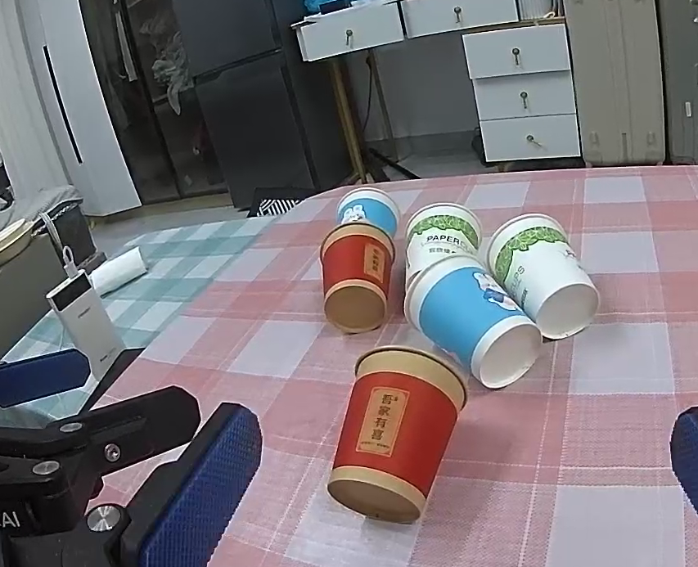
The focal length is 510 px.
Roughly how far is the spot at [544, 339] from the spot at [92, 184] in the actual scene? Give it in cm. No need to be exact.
It's about 372 cm.
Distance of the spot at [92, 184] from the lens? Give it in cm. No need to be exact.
335 cm, roughly.
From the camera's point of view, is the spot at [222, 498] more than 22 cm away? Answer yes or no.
no
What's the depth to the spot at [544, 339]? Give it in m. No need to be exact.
Roughly 0.36 m from the viewpoint.
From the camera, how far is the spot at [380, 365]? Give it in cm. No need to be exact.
The spot at [380, 365] sits about 29 cm away.
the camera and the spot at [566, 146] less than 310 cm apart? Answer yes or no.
yes
